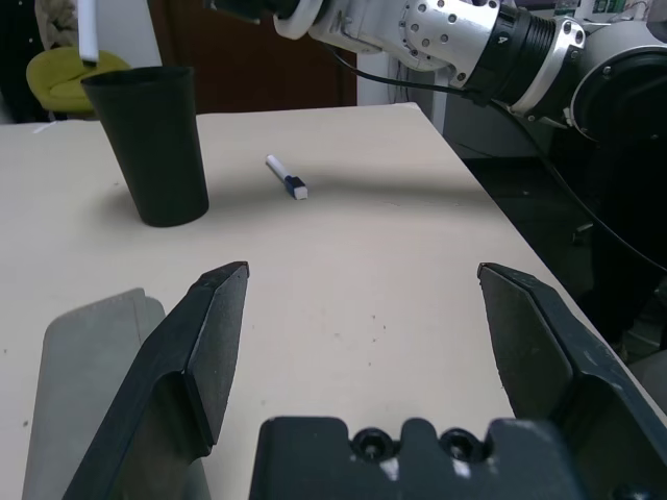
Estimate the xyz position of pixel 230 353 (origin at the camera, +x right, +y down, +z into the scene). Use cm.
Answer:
(-2.6, 2.7, 10.8)

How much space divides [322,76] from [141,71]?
1.68 m

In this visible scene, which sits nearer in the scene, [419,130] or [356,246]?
[356,246]

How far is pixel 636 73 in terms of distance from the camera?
26.5cm

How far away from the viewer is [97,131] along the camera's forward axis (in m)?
0.67

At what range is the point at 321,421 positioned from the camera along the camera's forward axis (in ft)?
0.21

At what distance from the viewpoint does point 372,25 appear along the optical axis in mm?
307

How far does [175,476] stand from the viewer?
0.08 m

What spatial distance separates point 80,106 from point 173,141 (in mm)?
1450

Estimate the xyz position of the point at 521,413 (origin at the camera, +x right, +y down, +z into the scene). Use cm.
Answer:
(4.4, 3.8, 9.5)

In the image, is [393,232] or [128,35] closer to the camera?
[393,232]

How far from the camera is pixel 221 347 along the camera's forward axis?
0.326 ft

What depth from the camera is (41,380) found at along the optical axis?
204 millimetres

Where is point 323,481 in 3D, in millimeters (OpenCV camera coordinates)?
(-1, 31, 55)

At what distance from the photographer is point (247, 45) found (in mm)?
1831

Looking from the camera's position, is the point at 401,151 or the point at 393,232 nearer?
the point at 393,232

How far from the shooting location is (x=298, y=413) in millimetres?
201

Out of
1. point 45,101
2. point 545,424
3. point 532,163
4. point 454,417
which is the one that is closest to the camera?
point 545,424

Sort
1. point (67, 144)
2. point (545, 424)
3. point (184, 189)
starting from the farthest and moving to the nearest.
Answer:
point (67, 144) > point (184, 189) > point (545, 424)

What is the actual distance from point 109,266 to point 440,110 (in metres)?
1.56

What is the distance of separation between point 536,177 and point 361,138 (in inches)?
84.58

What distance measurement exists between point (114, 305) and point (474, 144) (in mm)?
2475
